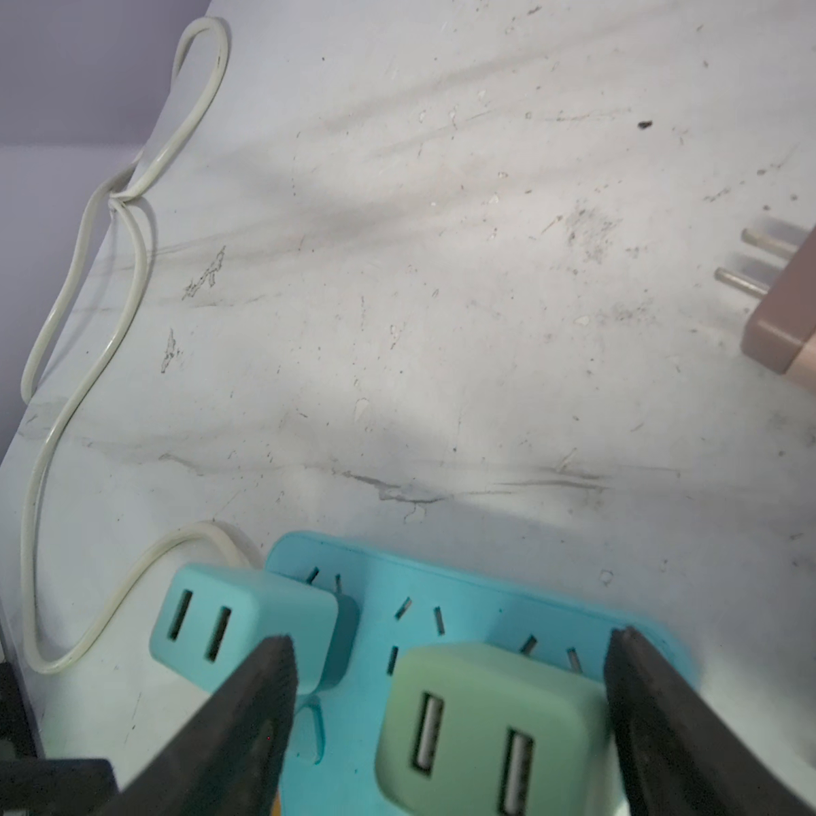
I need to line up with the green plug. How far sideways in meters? right by 0.010
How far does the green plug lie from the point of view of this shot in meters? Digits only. 0.080
